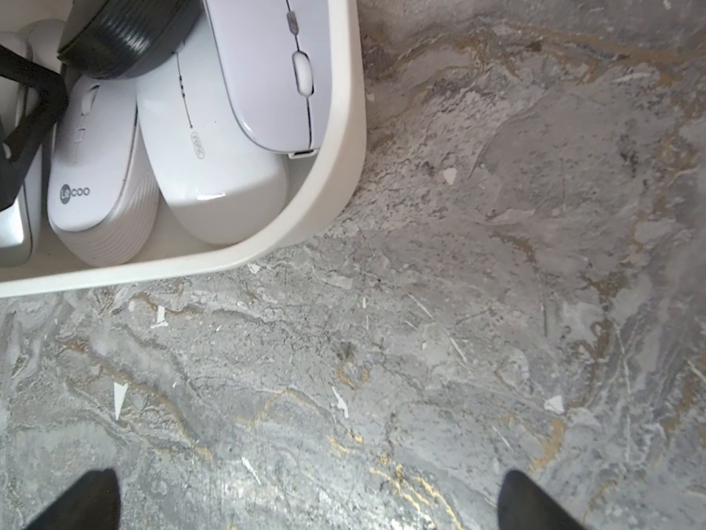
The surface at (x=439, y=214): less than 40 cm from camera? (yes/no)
yes
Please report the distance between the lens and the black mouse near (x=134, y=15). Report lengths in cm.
approximately 16 cm
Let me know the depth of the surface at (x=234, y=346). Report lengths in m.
approximately 0.21 m
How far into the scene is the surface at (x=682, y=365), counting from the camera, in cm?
approximately 16 cm
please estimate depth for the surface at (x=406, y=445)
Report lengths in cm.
approximately 19 cm
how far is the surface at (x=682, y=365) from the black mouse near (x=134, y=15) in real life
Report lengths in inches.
approximately 9 in
